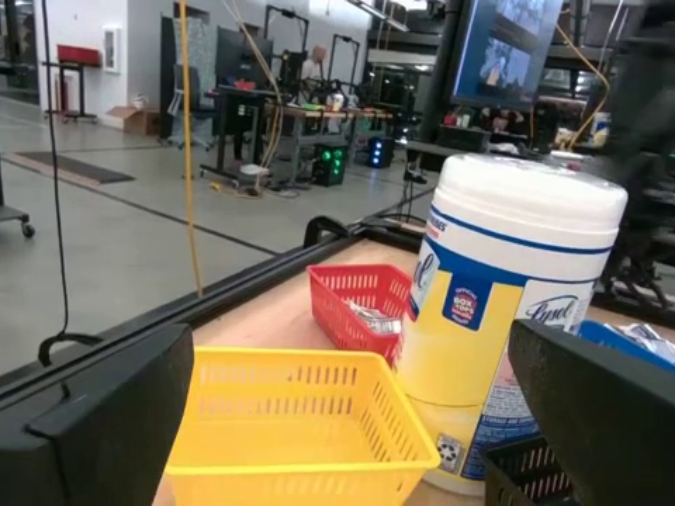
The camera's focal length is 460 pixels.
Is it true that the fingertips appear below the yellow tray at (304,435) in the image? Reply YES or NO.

NO.

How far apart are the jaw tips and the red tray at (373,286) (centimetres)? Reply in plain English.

Right now, the red tray at (373,286) is 43.8 centimetres from the gripper tips.

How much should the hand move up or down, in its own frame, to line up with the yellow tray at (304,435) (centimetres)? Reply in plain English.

For the arm to point straight at the yellow tray at (304,435), its up/down shift in the gripper's frame is 18.0 centimetres down.

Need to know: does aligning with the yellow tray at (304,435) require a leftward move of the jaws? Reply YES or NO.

YES

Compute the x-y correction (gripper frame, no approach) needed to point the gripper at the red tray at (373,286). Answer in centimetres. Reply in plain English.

The in-plane displacement from the gripper axis to the red tray at (373,286) amounts to 6.8 centimetres right and 16.1 centimetres down.

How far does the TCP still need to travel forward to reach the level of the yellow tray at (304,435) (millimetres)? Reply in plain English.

The forward offset of the yellow tray at (304,435) from the gripper's fingertips along the approach axis is 172 millimetres.

